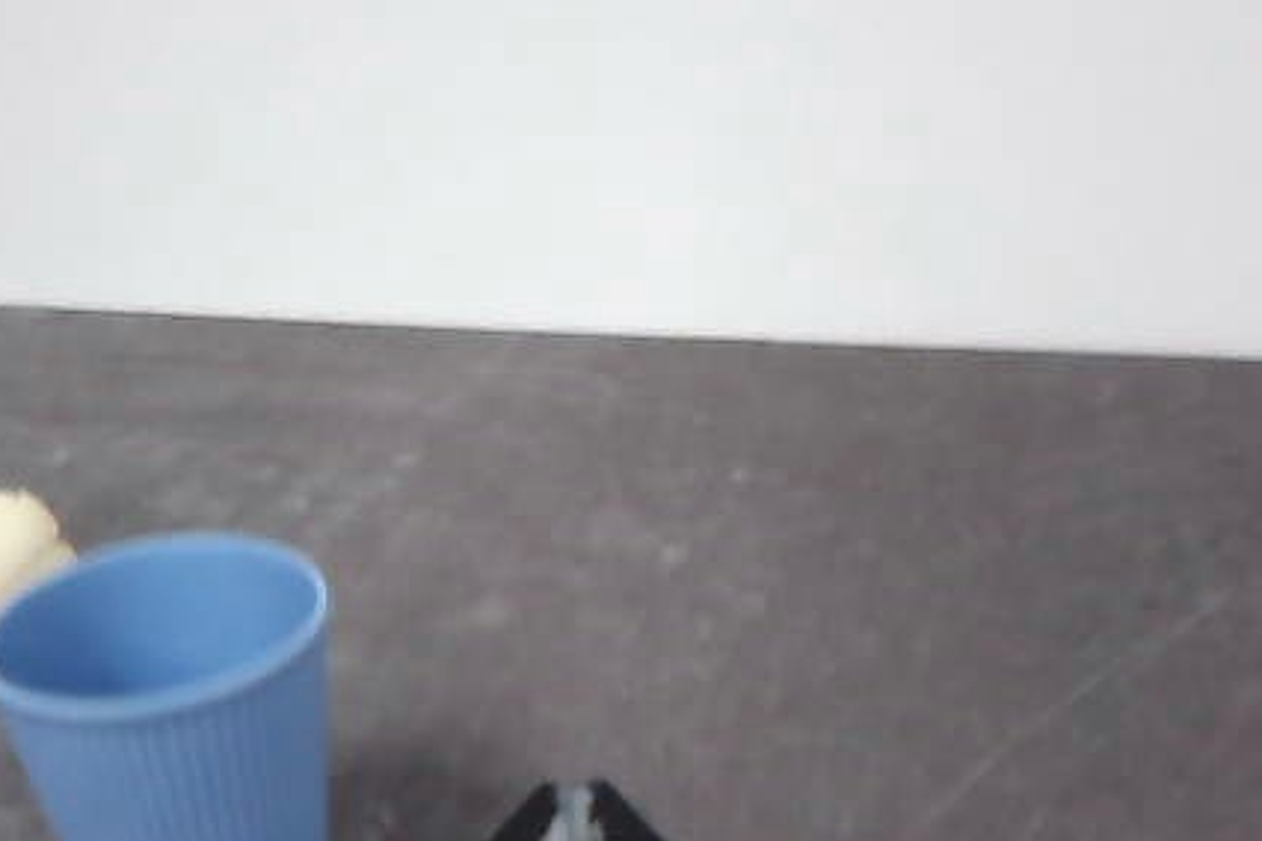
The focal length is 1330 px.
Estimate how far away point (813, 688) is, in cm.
47.3
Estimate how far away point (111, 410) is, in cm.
73.1
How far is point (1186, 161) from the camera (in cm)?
69.2
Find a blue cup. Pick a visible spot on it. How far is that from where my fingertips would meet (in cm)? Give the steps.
Where the fingertips would meet: pixel (573, 816), depth ≈ 13.4 cm
Blue cup: pixel (185, 792), depth ≈ 29.0 cm
Forward = object depth - fingertip depth = 29.0 - 13.4 = 15.6 cm
Right of the fingertips ≈ -8.4 cm
Down from the fingertips ≈ 2.5 cm
Total distance = √(forward² + right² + down²) = √(15.6² + (-8.4)² + 2.5²) = 17.9 cm
